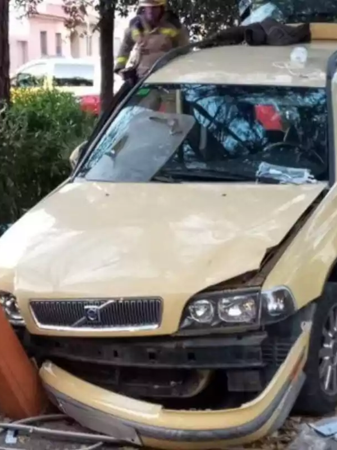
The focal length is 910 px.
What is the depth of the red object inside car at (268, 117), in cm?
564.5
